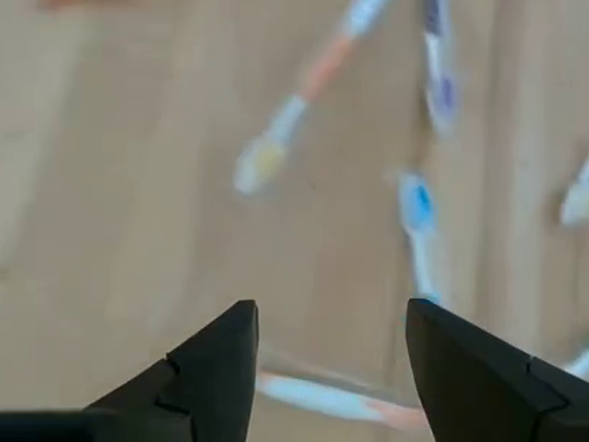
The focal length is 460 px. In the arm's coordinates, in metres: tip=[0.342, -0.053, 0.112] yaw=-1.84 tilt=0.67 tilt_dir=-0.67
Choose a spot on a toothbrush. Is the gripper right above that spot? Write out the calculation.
Toothbrush: at (260, 161)
Spot straight below the gripper: (239, 335)
Error right in the image ≈ 0.008 m
Error up in the image ≈ 0.088 m
Image right, in the arm's axes = (cos(yaw), sin(yaw)) = (cos(-1.84), sin(-1.84)) = (-0.266, -0.964)
Image up, in the arm's axes = (-sin(yaw), cos(yaw)) = (0.964, -0.266)
Move = error right · image right + error up · image up = 0.008 · (-0.266, -0.964) + 0.088 · (0.964, -0.266) = (0.083, -0.031) m
Target = tip + move = (0.342, -0.053) + (0.083, -0.031) = (0.425, -0.084) m
Length of the move = √(0.083² + (-0.031)²) = 0.089 m
Lined up (within 0.02 m)? 0.089 ≥ 0.02, so no
